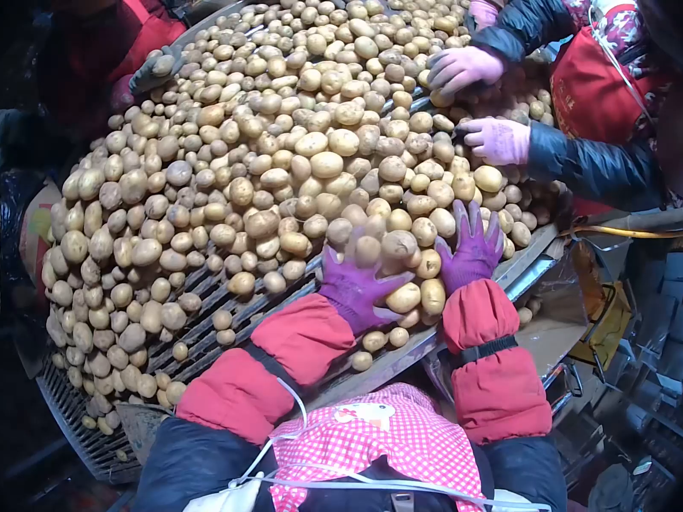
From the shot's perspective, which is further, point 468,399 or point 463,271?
point 463,271

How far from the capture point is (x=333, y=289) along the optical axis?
1.290 feet

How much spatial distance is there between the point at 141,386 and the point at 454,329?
0.623 metres

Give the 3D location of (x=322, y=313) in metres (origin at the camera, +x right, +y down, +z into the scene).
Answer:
(-0.026, 0.080, 0.360)

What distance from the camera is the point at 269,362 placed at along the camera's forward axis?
0.315m

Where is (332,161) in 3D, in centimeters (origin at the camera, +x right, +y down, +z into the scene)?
(-1.4, -15.1, 40.4)

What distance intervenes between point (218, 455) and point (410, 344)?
1.104 feet

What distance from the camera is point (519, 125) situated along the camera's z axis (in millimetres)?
333

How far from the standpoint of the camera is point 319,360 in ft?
1.086

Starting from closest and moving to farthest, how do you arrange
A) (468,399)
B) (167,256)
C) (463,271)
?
(468,399), (463,271), (167,256)

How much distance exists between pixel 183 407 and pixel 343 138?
44.3 cm

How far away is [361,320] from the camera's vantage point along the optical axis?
1.281 feet

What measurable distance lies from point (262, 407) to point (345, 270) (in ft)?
0.751

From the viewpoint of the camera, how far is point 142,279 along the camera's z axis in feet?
1.407

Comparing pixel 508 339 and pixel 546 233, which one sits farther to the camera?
pixel 546 233

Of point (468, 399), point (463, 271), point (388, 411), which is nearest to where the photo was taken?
point (388, 411)

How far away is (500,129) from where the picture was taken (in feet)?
1.128

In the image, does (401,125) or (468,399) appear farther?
(401,125)

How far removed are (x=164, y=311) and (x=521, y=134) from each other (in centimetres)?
72.9

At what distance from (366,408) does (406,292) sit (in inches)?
7.62

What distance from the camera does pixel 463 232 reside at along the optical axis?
1.244 ft

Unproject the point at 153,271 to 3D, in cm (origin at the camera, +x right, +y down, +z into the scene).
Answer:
(-37.7, 2.8, 43.1)

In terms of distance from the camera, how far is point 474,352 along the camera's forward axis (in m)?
0.311
